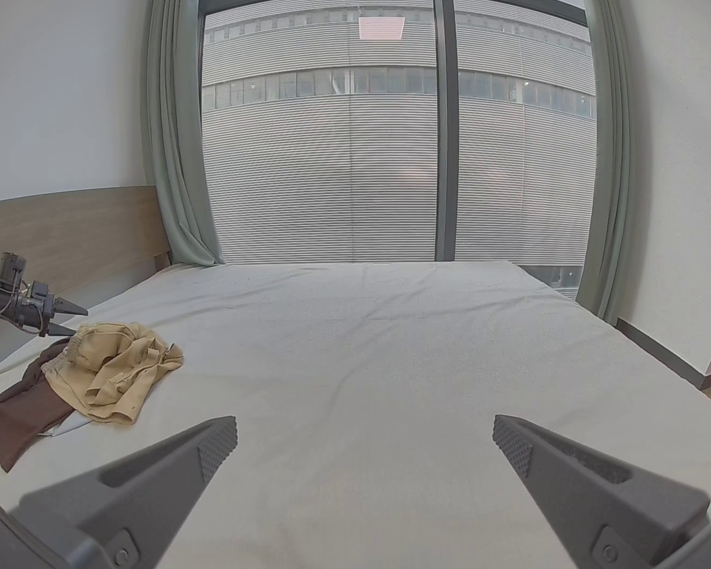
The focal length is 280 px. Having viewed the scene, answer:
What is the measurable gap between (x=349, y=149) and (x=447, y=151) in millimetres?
519

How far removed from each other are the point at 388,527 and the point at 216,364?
0.502 meters

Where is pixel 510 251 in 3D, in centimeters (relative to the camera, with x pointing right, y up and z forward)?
(88.0, 18.6, 144.2)

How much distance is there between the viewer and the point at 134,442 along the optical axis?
36.1 cm

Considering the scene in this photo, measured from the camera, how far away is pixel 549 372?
0.509 m

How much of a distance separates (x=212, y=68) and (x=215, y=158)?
55.9 cm

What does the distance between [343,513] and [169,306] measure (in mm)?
928

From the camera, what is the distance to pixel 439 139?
4.391ft

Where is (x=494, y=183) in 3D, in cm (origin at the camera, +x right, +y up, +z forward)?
(74.7, 54.1, 133.9)

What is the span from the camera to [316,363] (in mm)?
606

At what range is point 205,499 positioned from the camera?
291 mm

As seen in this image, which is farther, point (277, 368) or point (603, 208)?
point (603, 208)

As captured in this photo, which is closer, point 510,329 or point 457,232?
point 510,329

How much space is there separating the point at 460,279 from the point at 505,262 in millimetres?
450

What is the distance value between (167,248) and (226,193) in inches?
19.08

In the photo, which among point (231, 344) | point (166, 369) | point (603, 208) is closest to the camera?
point (166, 369)

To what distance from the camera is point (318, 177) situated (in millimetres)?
1456

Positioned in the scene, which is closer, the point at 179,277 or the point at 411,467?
the point at 411,467

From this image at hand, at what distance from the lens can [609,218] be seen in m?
1.187

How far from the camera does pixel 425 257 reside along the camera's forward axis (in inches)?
62.71

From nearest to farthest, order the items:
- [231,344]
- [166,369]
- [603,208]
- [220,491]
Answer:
[220,491]
[166,369]
[231,344]
[603,208]

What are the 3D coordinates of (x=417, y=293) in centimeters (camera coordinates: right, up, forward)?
(22.6, -3.2, 100.3)

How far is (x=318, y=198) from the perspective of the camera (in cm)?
149.2
